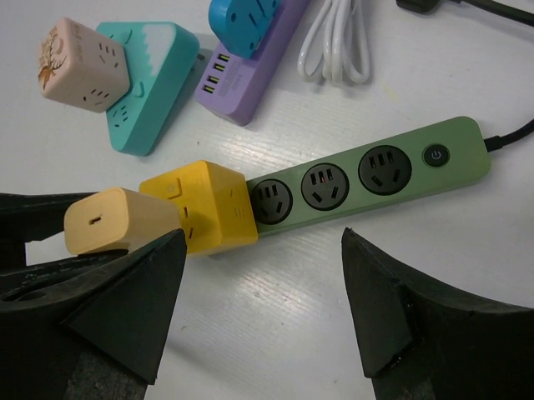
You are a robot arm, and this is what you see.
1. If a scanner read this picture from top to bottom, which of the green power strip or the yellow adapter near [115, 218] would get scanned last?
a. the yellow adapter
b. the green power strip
a. the yellow adapter
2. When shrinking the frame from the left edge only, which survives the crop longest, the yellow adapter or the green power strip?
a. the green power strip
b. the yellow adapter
a. the green power strip
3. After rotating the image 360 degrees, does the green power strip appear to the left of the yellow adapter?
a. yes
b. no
b. no
